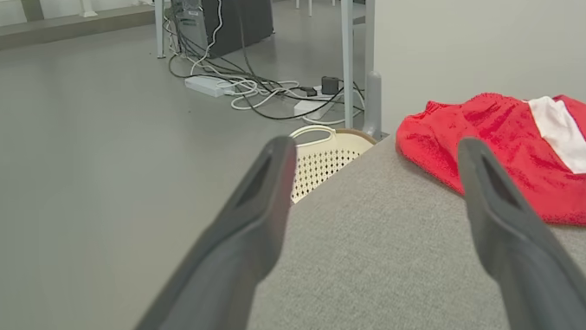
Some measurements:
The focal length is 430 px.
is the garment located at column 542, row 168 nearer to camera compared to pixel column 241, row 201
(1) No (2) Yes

(1) No

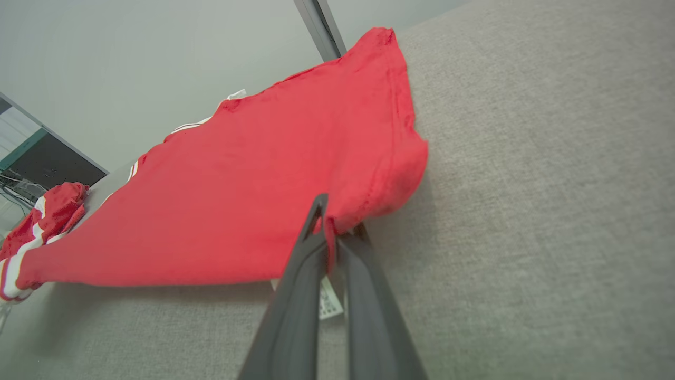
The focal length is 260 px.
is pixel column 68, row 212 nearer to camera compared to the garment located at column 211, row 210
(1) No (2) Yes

(1) No

